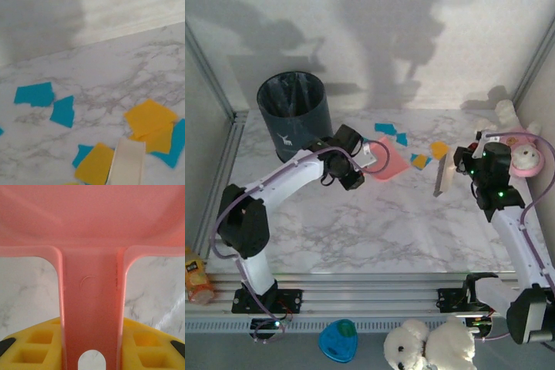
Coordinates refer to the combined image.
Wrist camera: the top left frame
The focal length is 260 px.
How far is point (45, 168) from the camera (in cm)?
39.7
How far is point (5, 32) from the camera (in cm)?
52.5
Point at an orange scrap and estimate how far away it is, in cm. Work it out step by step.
Location: (95, 164)
Endpoints: (86, 184), (105, 145)
Apparent size = √((105 − 86)² + (184 − 145)²) = 43 px
True size ≈ 6.1 cm
Depth = focal length × true size ÷ apparent size = 260 × 6.1 ÷ 43 = 36.9 cm
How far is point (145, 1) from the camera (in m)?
0.48
